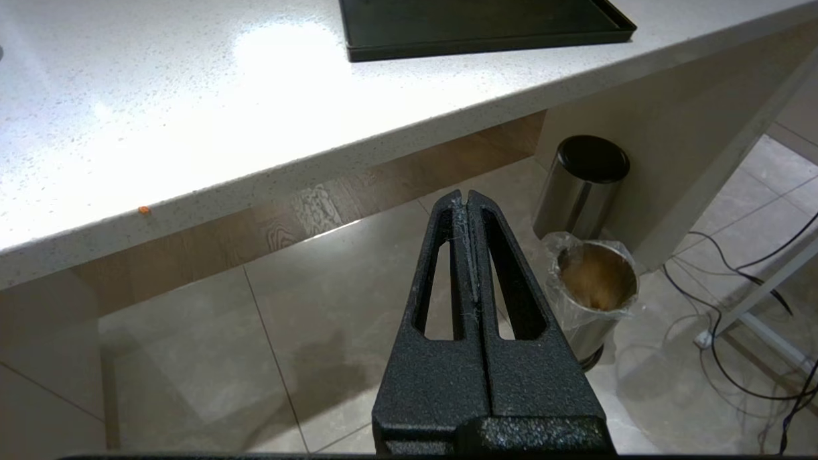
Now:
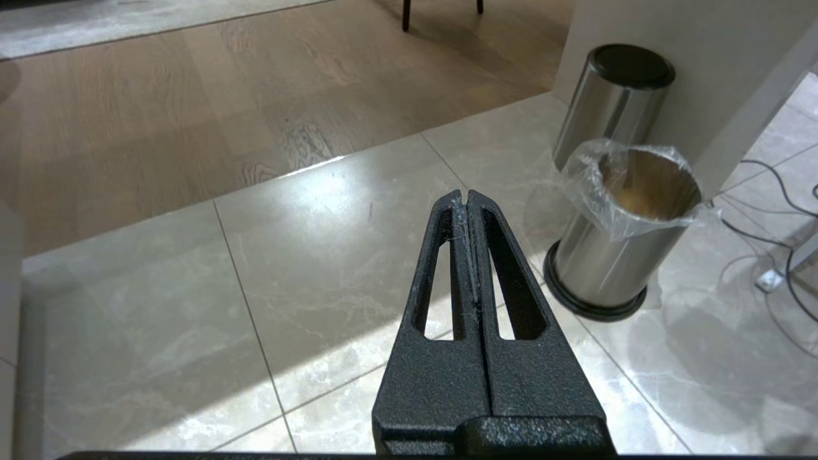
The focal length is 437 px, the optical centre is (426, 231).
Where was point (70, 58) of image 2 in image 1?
hidden
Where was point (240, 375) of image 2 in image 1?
[274, 423]
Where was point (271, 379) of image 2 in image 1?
[298, 427]
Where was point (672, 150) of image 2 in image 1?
[618, 244]
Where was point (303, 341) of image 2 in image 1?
[323, 394]
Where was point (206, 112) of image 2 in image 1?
hidden
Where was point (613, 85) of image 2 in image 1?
[576, 178]
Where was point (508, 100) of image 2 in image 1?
[495, 165]
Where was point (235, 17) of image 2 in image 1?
hidden
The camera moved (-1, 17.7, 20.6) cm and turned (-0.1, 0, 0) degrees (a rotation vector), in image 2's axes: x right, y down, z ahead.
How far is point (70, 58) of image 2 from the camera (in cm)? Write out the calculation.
Match in image 1: hidden, so can't triangulate
Depth by eye: about 153.6 cm
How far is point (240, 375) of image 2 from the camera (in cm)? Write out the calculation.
Match in image 1: (274, 423)
Lens distortion: small
With the camera's turn undone = (274, 423) rotated by (0.1, 0, 0) degrees = (274, 422)
Disparity in y = 422 - 375 = 47 px
Pixels from centre = 422 - 231 = 191 px
Depth = (focal length * move down - pixels from centre * move ahead) / disparity = (437 * 17.7 - 191 * 20.6) / 47 = (7734.9 - 3934.6) / 47 = 3800.3 / 47 = 80.9 cm
